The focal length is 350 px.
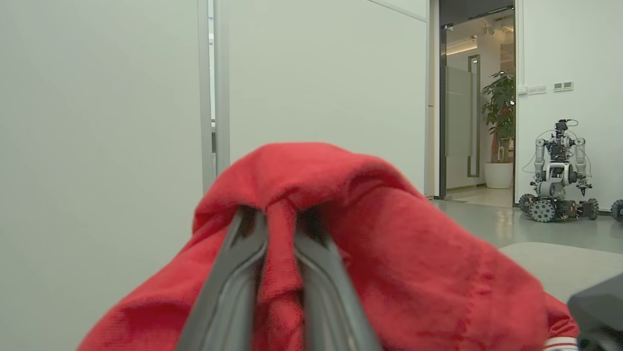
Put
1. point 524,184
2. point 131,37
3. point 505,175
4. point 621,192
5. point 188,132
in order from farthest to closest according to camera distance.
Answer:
point 505,175 > point 524,184 > point 621,192 > point 188,132 > point 131,37

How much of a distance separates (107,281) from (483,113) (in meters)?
5.38

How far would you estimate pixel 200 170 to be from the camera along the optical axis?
2.913ft

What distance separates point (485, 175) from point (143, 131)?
5.38m

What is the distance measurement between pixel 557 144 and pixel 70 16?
4.16 m

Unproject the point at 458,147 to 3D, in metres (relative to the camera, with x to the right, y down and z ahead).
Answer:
(2.023, -0.391, 5.156)

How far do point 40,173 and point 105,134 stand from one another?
5.95 inches

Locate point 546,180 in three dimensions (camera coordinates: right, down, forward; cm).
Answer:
(220.8, 5.2, 357.2)

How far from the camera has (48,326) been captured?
65.4 cm

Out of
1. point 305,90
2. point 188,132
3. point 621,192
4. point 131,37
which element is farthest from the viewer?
point 621,192

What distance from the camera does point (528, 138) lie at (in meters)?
4.01

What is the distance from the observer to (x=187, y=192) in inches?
33.97

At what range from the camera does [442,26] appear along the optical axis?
15.292 ft

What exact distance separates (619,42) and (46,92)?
4.47 m

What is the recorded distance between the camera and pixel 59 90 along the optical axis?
2.142ft

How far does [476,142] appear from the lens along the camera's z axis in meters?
5.33

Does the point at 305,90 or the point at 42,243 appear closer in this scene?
the point at 42,243

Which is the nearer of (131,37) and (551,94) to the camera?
(131,37)

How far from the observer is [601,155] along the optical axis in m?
3.59

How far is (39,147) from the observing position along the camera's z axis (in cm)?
63.2

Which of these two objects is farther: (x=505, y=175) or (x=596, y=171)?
(x=505, y=175)

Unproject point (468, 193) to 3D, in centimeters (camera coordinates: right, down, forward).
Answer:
(216.0, 25.8, 518.4)

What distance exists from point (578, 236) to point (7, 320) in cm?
366.3
